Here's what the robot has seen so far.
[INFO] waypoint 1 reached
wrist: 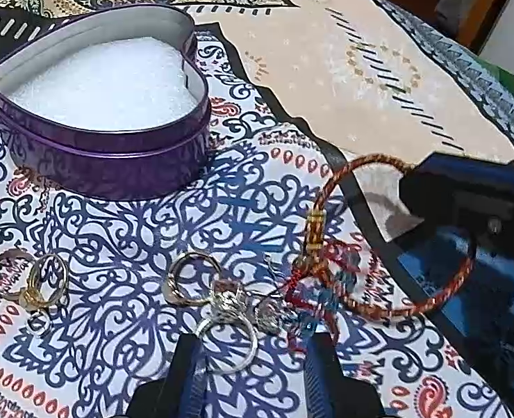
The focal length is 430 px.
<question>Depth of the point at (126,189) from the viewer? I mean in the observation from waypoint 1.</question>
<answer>Approximately 15.6 cm.</answer>
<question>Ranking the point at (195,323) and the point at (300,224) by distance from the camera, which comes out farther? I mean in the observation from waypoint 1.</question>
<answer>The point at (300,224) sits farther back.</answer>
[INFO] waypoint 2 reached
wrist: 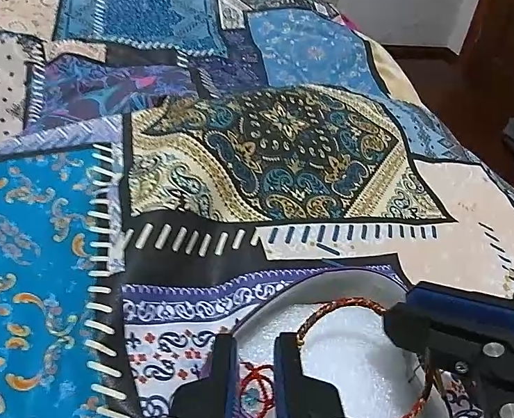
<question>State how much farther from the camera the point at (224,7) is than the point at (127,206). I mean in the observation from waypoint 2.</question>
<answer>42.5 cm.</answer>
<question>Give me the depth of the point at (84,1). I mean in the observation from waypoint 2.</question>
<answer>The camera is 57.7 cm from the point at (84,1).</answer>
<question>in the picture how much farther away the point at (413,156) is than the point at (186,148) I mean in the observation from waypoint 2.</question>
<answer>Estimated 10.6 cm.</answer>
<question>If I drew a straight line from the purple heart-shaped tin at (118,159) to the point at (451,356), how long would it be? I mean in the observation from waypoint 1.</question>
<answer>Approximately 13.3 cm.</answer>
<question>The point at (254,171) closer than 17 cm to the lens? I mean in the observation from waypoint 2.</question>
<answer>no</answer>
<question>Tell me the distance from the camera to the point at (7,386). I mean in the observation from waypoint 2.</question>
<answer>About 15.2 cm from the camera.</answer>
